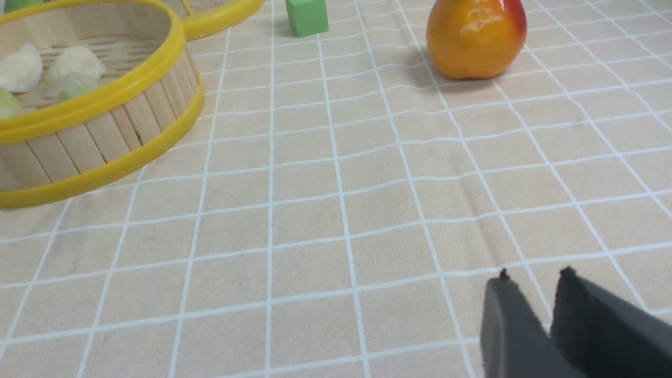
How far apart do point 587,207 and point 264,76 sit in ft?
0.98

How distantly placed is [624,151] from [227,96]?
31.8 cm

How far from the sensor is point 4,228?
327mm

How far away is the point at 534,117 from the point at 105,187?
12.65 inches

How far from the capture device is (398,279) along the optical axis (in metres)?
0.26

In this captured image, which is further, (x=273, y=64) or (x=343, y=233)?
(x=273, y=64)

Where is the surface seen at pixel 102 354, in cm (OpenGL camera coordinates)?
(-12.6, -8.1, -24.7)

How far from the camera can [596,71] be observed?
39.7 centimetres

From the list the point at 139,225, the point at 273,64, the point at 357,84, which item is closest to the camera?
the point at 139,225

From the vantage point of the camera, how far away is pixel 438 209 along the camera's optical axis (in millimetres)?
299

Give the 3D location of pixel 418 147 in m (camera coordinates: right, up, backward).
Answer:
(0.053, 0.036, -0.346)

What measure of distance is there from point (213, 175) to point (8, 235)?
140mm

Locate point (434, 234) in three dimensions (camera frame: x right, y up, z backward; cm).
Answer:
(5.3, -2.2, -28.3)

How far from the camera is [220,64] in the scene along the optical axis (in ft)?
1.56

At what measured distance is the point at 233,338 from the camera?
0.25 meters

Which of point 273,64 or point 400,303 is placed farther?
point 273,64

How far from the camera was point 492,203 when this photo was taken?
11.74 inches

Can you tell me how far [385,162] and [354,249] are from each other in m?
0.08

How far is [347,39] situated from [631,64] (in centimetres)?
25.9

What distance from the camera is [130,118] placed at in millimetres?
342

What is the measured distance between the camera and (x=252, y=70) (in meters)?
0.46

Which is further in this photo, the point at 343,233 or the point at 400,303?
the point at 343,233

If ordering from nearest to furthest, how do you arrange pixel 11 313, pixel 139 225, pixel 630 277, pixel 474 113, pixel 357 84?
pixel 630 277
pixel 11 313
pixel 139 225
pixel 474 113
pixel 357 84
